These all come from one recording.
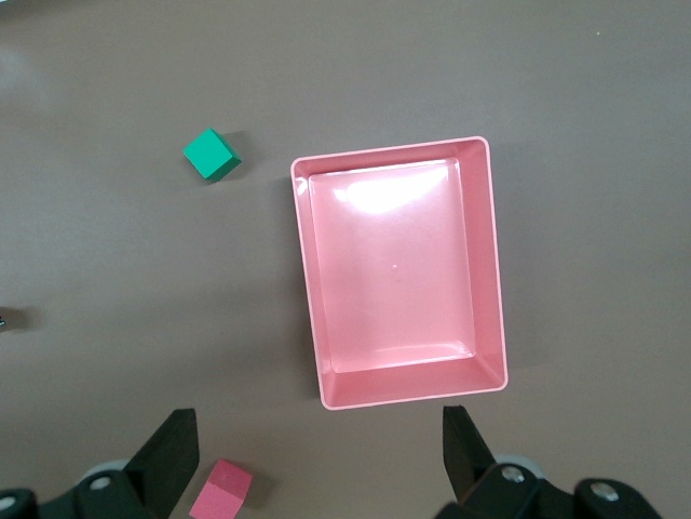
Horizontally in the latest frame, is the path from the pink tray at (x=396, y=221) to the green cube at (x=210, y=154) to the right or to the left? Left.
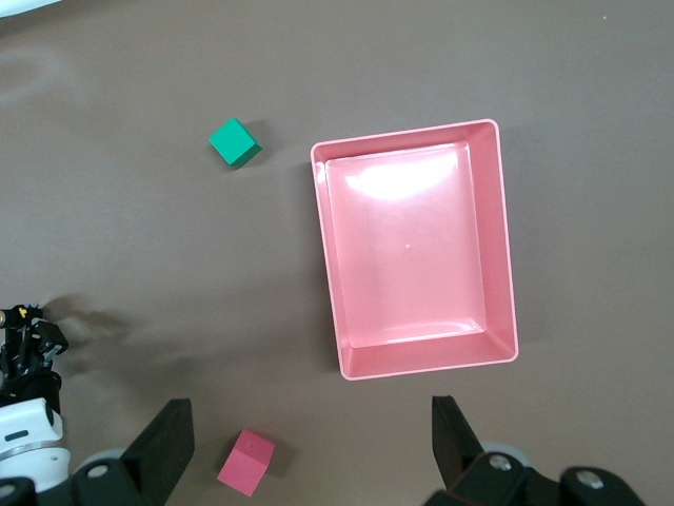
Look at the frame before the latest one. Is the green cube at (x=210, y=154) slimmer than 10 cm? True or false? True.
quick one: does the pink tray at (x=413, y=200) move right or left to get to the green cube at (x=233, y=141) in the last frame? Left.
